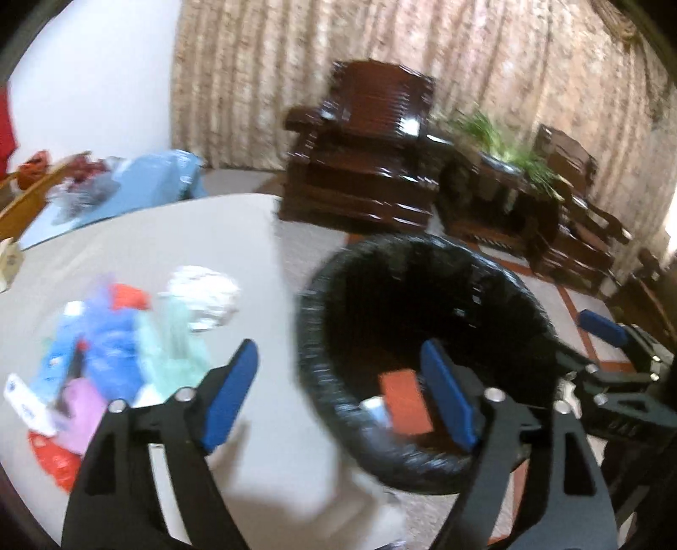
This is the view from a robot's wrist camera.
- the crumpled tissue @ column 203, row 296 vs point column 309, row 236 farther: point column 309, row 236
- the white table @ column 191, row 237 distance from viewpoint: 0.4 m
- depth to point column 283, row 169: 2.1 m
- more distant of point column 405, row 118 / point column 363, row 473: point column 405, row 118
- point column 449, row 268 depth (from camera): 0.4 m
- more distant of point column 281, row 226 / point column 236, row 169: point column 236, row 169
